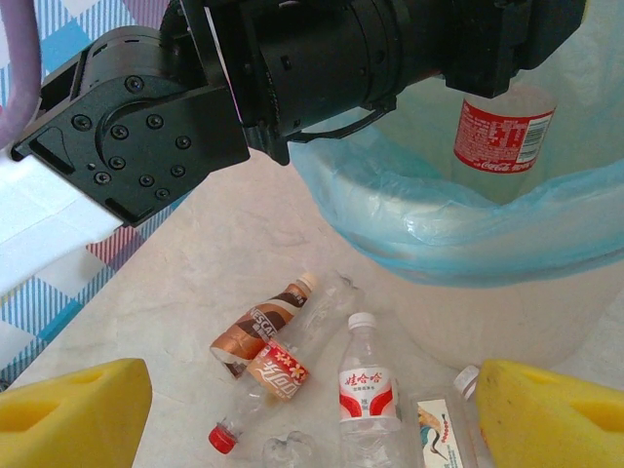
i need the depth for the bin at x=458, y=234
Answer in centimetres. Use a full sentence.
The z-distance from the camera to the bin at x=458, y=234 is 18.7 cm.
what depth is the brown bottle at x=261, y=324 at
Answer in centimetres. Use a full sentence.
The distance between the lens and the brown bottle at x=261, y=324 is 47.3 cm.
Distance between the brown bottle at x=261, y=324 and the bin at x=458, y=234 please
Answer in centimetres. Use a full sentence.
Measured in 3D, the distance from the brown bottle at x=261, y=324 to the bin at x=458, y=234 is 33.3 cm.
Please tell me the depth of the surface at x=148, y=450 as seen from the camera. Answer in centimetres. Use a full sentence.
Judging by eye, the surface at x=148, y=450 is 48.1 cm from the camera.
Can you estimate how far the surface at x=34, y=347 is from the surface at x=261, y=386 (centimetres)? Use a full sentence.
As the crow flies, the surface at x=261, y=386 to the surface at x=34, y=347 is 54.2 cm.
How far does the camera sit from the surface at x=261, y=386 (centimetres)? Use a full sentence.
In this image, the depth of the surface at x=261, y=386 is roughly 42.6 cm.
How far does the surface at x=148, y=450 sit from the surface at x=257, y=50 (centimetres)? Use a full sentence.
The Euclidean distance from the surface at x=257, y=50 to the surface at x=148, y=450 measures 51.0 cm.
